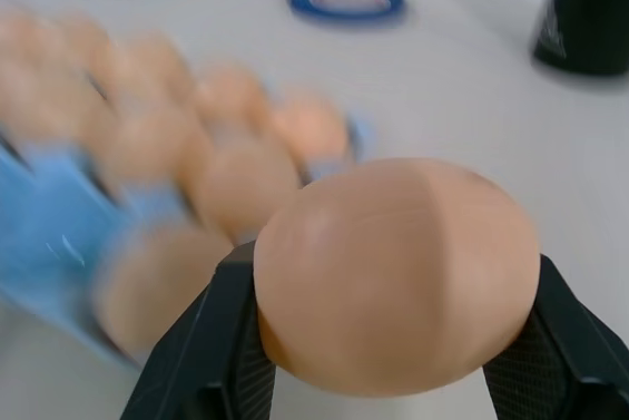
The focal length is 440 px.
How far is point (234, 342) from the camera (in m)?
0.061
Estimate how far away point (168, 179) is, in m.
0.174
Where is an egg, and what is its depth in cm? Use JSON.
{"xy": [396, 270], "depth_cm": 6.2}
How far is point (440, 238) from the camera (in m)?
0.063
